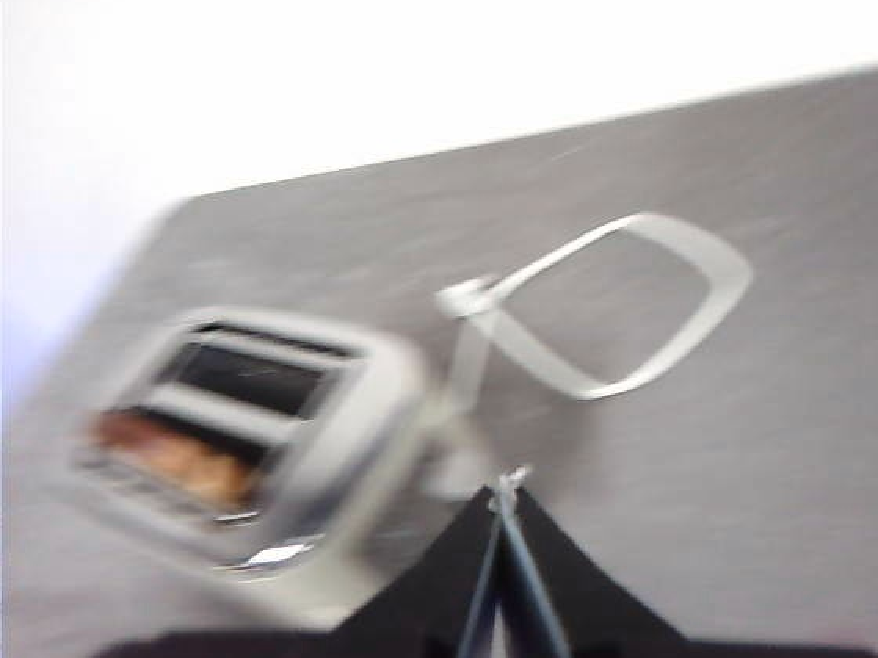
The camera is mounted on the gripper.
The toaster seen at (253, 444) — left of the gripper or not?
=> Yes.
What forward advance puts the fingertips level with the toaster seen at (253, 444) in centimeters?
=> ~23.9cm.
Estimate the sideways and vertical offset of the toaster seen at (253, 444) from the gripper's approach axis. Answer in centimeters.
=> 14.6cm left and 11.4cm down.
